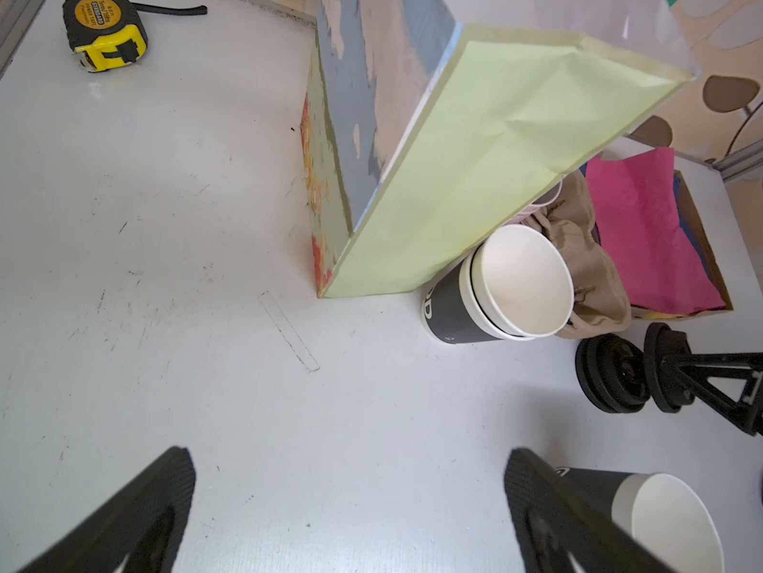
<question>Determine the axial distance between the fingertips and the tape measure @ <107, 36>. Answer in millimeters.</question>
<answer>332 millimeters</answer>
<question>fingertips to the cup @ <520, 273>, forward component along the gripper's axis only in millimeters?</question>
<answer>179 millimeters</answer>
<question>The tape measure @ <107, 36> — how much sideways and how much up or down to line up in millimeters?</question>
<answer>left 246 millimeters / up 150 millimeters</answer>
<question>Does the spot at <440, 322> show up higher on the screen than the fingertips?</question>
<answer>yes</answer>
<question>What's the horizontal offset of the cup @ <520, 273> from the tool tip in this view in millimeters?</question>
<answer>right 140 millimeters</answer>
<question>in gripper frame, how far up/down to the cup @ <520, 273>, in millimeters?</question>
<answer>down 25 millimeters</answer>
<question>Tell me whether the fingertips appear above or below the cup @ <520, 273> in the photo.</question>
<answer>below</answer>
